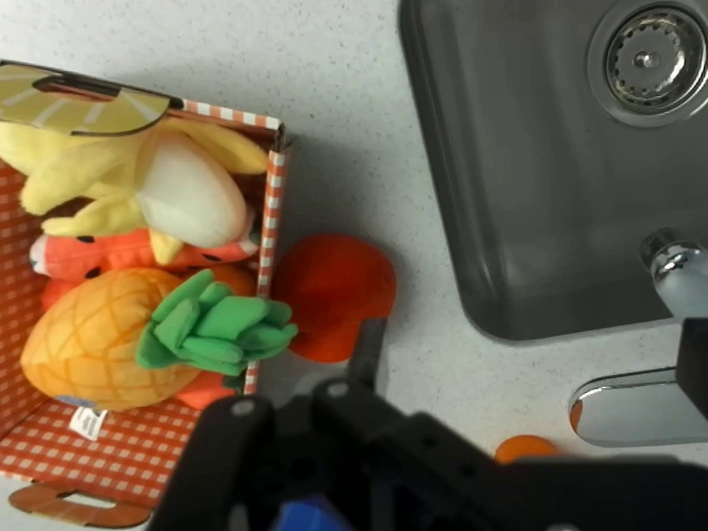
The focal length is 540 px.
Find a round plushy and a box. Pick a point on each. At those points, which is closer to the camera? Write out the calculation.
Round plushy: pixel (81, 367), depth ~ 27.0 cm
Box: pixel (19, 443), depth ~ 36.1 cm
Depths: 27.0 < 36.1
Answer: round plushy
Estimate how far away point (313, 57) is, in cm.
32.8
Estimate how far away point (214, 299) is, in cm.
24.8
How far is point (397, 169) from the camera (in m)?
0.350
